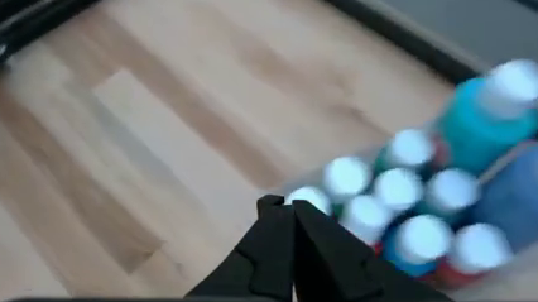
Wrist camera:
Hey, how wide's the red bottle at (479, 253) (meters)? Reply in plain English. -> The red bottle at (479, 253) is approximately 0.029 meters in width.
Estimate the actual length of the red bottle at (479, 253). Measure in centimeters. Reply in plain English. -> The object referred to as the red bottle at (479, 253) is roughly 4.9 centimeters long.
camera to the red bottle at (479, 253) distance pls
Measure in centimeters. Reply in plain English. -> Along the camera's viewing axis, the red bottle at (479, 253) is 24.4 centimeters out.
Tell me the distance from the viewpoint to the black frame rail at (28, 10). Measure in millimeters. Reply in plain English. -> The camera is separated from the black frame rail at (28, 10) by 470 millimeters.
